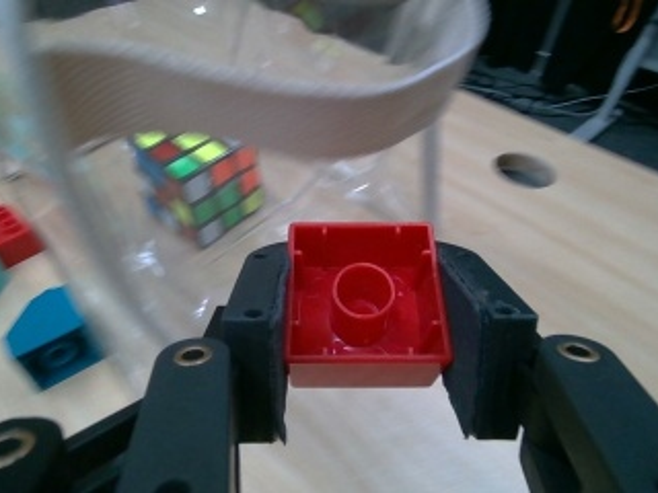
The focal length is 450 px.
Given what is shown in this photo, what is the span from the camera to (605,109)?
175.1 cm

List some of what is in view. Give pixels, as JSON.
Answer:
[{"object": "glossy hollow red brick", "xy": [367, 305]}]

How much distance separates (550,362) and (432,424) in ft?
0.539

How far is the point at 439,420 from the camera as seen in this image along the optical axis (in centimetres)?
21.6

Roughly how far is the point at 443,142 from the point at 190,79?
33.2cm

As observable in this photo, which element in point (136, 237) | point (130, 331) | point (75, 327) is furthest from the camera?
point (136, 237)

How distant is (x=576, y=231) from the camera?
1.066ft

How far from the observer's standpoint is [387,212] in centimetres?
32.2

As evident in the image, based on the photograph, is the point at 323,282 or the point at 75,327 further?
the point at 75,327

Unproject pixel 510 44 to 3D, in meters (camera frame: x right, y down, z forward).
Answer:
(0.850, -0.948, 2.096)

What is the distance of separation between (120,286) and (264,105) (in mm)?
71

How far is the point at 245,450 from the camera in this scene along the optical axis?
0.199 metres

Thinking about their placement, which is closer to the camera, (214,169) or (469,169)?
(214,169)

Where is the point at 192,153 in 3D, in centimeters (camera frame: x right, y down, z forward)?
(-7.9, -5.4, 25.8)

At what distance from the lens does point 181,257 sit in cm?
27.7

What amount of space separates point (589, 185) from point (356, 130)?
0.329 metres

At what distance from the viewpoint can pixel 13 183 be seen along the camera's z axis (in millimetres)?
316

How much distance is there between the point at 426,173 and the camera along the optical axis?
0.267 m
